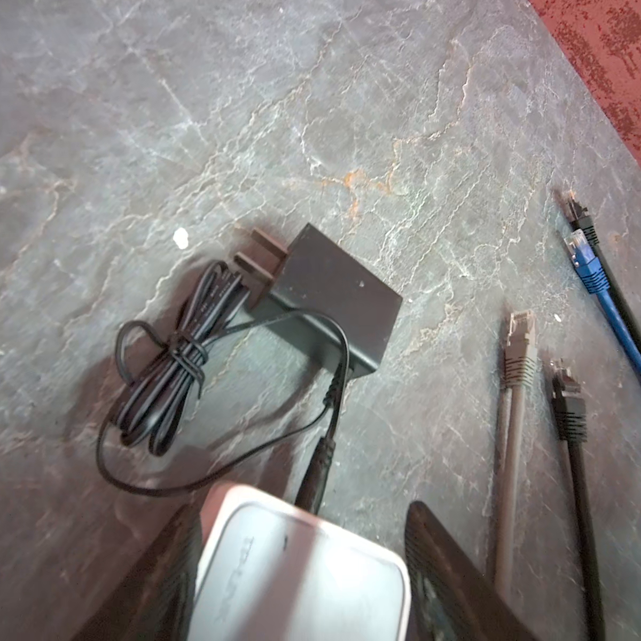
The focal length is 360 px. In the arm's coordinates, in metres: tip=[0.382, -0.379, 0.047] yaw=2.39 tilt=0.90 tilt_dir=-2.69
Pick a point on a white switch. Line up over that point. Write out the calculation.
White switch: at (295, 577)
Where the gripper would land: (300, 527)
Error right in the picture ≈ -0.004 m
Error up in the picture ≈ -0.009 m
Picture right, in the arm's axes = (cos(yaw), sin(yaw)) = (cos(2.39), sin(2.39)) = (-0.731, 0.683)
Picture up, in the arm's axes = (-sin(yaw), cos(yaw)) = (-0.683, -0.731)
Move = error right * picture right + error up * picture up = -0.004 * (-0.731, 0.683) + (-0.009) * (-0.683, -0.731) = (0.009, 0.004) m
New position = tip + move = (0.382, -0.379) + (0.009, 0.004) = (0.391, -0.375) m
Length of the move = sqrt(0.009^2 + 0.004^2) = 0.010 m
Lined up before the move (within 0.02 m)? 0.010 < 0.02, so yes
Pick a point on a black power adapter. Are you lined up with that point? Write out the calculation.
Black power adapter: at (328, 294)
Where the gripper would land: (300, 527)
Error right in the picture ≈ 0.016 m
Error up in the picture ≈ 0.070 m
Picture right, in the arm's axes = (cos(yaw), sin(yaw)) = (cos(2.39), sin(2.39)) = (-0.731, 0.683)
Picture up, in the arm's axes = (-sin(yaw), cos(yaw)) = (-0.683, -0.731)
Move = error right * picture right + error up * picture up = 0.016 * (-0.731, 0.683) + 0.070 * (-0.683, -0.731) = (-0.060, -0.040) m
New position = tip + move = (0.382, -0.379) + (-0.060, -0.040) = (0.322, -0.419) m
Length of the move = sqrt((-0.060)^2 + (-0.040)^2) = 0.072 m
Lined up (within 0.02 m)? 0.072 >= 0.02, so no
